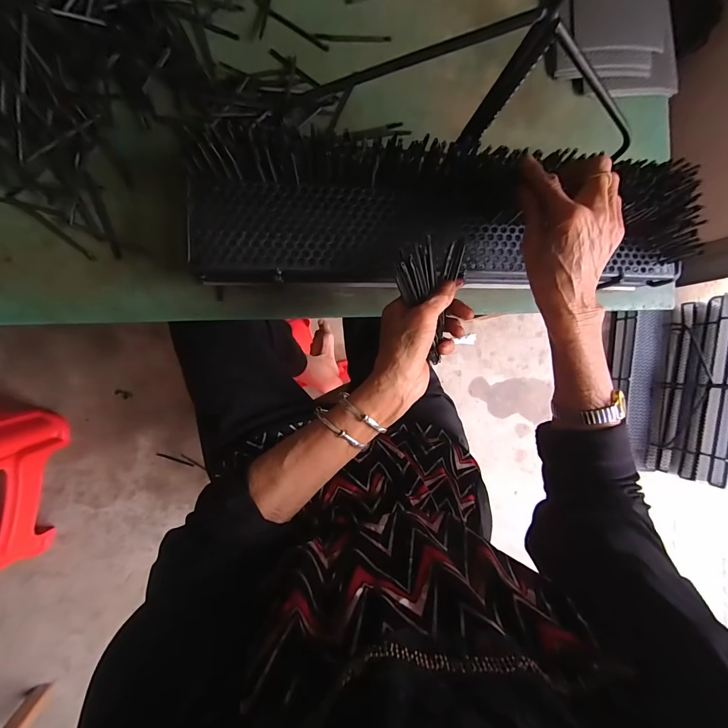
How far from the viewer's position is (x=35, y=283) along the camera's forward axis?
40.5 cm

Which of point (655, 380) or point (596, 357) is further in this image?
point (655, 380)

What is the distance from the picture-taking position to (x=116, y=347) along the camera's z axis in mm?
944

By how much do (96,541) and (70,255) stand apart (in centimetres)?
87.0

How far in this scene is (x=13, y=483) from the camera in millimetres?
773

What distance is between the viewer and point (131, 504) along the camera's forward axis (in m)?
0.945

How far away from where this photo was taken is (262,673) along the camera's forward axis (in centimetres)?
18.5

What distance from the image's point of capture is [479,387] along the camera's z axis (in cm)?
115.5

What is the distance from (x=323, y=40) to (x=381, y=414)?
0.505 meters

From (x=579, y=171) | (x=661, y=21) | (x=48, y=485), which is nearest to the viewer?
(x=579, y=171)

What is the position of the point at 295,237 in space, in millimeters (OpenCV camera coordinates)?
(-75, -140, 373)

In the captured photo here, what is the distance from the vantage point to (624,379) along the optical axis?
1.197 metres

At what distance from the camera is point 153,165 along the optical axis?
42.4 centimetres

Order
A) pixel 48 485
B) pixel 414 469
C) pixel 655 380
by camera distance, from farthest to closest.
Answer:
pixel 655 380
pixel 48 485
pixel 414 469

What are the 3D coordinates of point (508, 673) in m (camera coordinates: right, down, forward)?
(0.077, 0.166, 0.182)

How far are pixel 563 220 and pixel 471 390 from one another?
91.5cm

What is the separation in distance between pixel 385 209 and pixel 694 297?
5.832 feet

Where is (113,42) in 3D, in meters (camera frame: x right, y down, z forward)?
(-0.291, -0.373, 0.393)

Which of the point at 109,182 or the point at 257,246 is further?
the point at 109,182

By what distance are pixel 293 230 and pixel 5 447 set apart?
0.911 m

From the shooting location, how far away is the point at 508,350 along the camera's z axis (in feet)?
3.737

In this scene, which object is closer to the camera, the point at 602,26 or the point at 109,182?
the point at 109,182

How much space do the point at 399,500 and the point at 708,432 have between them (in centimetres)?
130.2
